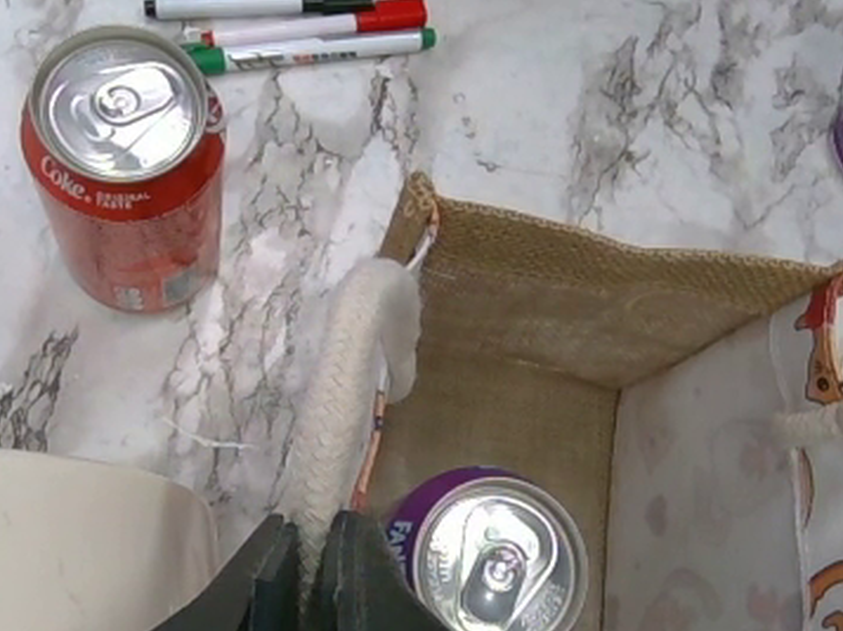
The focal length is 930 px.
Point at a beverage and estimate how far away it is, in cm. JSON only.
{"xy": [123, 126], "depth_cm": 28.4}
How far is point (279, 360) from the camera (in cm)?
39.4
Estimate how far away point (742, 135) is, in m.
0.46
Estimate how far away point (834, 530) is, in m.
0.27
